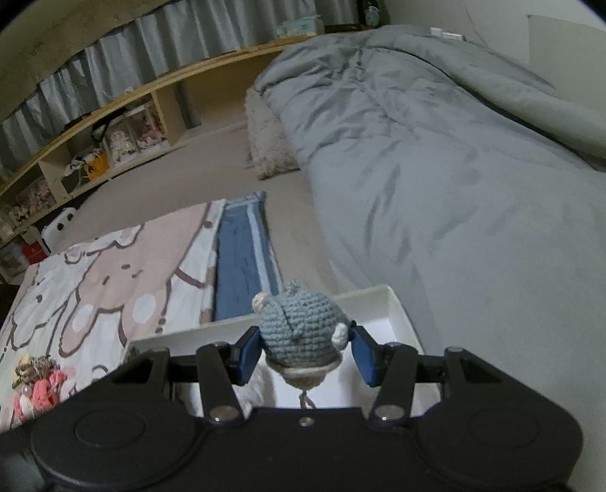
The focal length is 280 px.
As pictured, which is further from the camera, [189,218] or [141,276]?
[189,218]

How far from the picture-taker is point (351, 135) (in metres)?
0.457

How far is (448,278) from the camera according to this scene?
21.5 cm

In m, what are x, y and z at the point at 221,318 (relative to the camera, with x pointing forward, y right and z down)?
(0.348, -0.113, 0.073)

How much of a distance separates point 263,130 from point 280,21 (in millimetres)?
778

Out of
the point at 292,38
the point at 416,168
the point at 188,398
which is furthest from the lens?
the point at 292,38

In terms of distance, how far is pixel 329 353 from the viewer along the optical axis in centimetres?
12.3

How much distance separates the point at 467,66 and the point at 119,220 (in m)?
0.921

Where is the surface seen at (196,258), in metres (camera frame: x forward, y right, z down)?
(0.435, -0.185, -0.005)

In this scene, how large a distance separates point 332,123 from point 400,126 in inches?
5.37

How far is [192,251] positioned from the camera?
0.450 m

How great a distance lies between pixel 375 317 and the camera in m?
0.300

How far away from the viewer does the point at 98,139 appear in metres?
0.877

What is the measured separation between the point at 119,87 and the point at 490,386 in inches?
62.75

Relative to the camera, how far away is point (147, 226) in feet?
1.826

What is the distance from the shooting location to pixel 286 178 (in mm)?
660

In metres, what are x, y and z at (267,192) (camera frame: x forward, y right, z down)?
(0.621, -0.095, -0.158)

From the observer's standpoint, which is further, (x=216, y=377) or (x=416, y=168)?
(x=416, y=168)

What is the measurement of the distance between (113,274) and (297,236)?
0.385 metres

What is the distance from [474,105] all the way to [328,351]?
0.501m

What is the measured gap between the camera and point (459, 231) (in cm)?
22.4

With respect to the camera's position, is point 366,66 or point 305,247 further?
point 366,66

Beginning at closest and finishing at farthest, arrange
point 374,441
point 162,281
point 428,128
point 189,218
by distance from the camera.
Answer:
point 374,441 → point 428,128 → point 162,281 → point 189,218
